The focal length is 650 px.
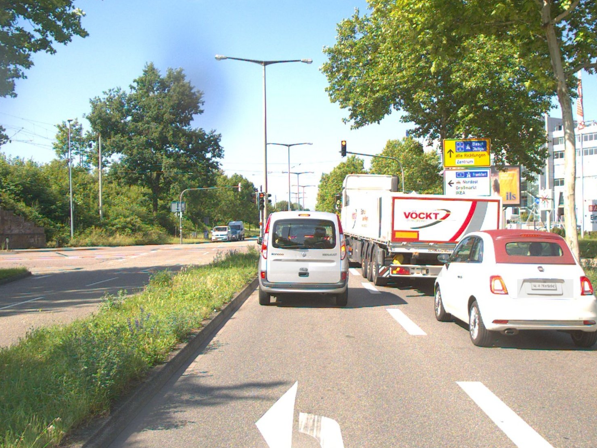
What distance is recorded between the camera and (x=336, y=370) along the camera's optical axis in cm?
701

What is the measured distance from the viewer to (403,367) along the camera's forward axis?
717 cm

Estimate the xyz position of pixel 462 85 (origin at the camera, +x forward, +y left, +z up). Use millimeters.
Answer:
(25553, -6454, 5172)

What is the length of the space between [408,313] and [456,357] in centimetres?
388

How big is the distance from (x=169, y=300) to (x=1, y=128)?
15.9 m

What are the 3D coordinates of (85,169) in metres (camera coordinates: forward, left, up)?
(68.21, 21.98, 5.34)

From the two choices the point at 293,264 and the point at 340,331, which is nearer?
the point at 340,331

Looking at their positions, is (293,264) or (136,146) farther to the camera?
(136,146)

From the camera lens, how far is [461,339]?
8938 millimetres

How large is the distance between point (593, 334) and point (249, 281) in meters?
9.18

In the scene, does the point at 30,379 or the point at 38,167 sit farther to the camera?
the point at 38,167

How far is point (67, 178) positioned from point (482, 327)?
2799 inches

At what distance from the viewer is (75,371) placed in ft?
15.9

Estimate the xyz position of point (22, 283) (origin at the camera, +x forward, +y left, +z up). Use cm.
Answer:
(2121, 882, -180)

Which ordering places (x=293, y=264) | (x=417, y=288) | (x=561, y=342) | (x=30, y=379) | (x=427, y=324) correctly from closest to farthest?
1. (x=30, y=379)
2. (x=561, y=342)
3. (x=427, y=324)
4. (x=293, y=264)
5. (x=417, y=288)

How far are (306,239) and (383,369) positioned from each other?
5.93 m

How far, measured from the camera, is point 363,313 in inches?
459

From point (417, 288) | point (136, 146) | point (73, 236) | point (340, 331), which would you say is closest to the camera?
point (340, 331)

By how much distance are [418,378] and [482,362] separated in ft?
3.92

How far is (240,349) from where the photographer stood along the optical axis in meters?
8.12

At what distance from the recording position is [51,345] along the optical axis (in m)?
7.22

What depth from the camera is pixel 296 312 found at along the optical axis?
11.8m

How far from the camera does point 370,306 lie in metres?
12.5
